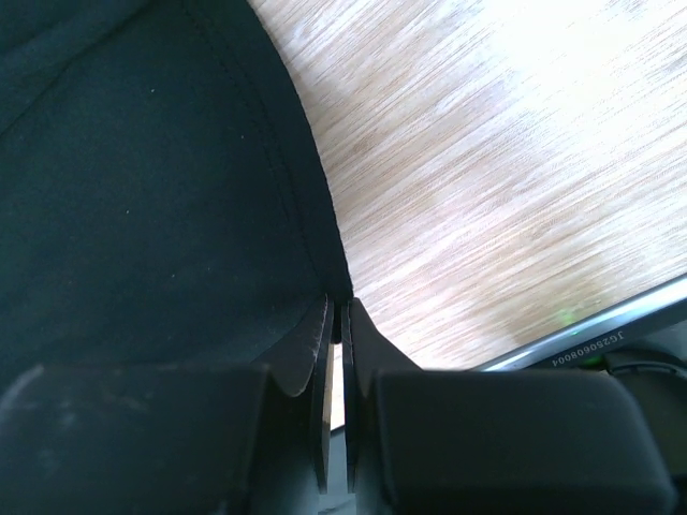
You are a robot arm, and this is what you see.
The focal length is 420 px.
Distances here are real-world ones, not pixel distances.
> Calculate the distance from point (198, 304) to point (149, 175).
About 6.7 centimetres.
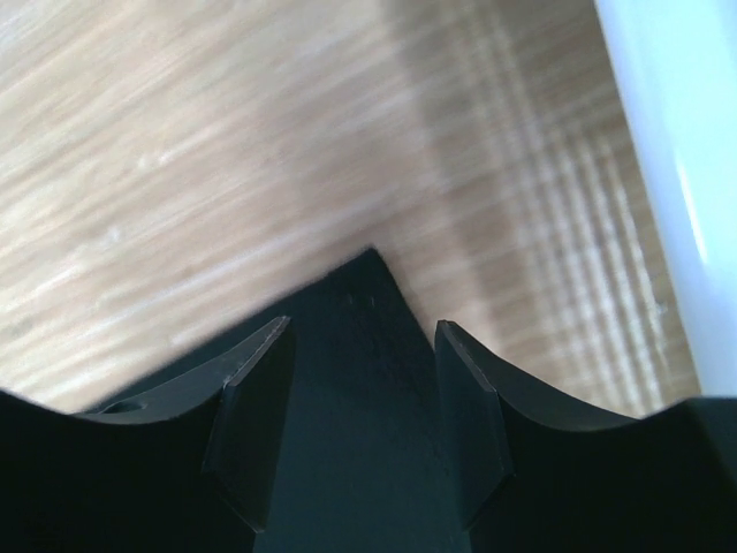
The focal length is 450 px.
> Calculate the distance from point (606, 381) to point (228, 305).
About 14.7 centimetres.
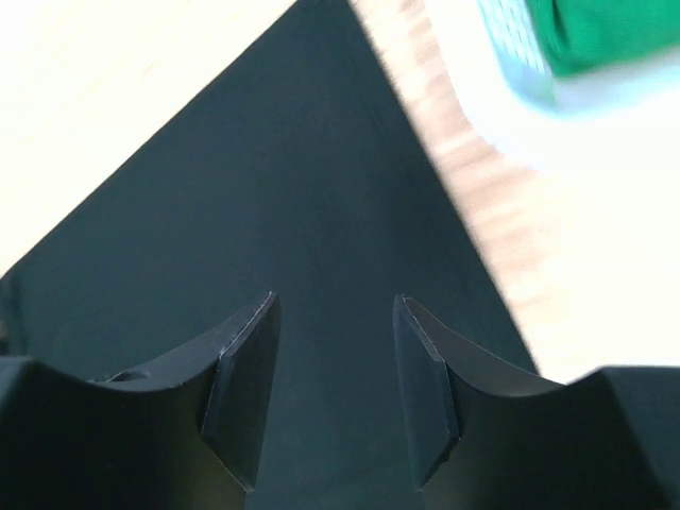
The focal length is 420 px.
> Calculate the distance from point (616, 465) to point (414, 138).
About 22.3 centimetres.
